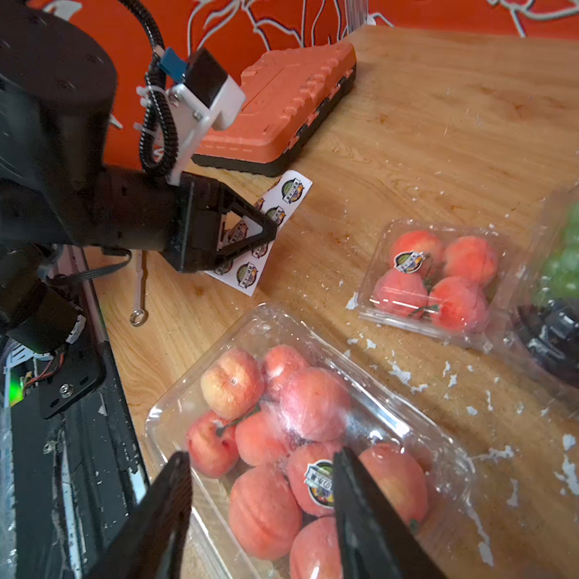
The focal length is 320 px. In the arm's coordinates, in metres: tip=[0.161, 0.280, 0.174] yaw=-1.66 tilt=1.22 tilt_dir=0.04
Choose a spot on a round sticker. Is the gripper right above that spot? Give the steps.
Round sticker: at (320, 476)
Going straight down, the gripper lands at: (331, 525)
Gap right in the picture ≈ -0.001 m
Gap up in the picture ≈ 0.019 m
Picture right, in the arm's axes = (cos(yaw), sin(yaw)) = (cos(-1.66), sin(-1.66)) = (-0.089, -0.996)
Picture up, in the arm's axes = (-sin(yaw), cos(yaw)) = (0.996, -0.089)
Move = gap right × picture right + gap up × picture up = -0.001 × (-0.089, -0.996) + 0.019 × (0.996, -0.089) = (0.019, -0.001) m
New position = tip + move = (0.161, 0.280) + (0.019, -0.001) = (0.180, 0.279) m
Distance to move = √(0.019² + (-0.001)²) = 0.019 m
Lined up (within 0.02 m)? 0.019 < 0.02, so yes
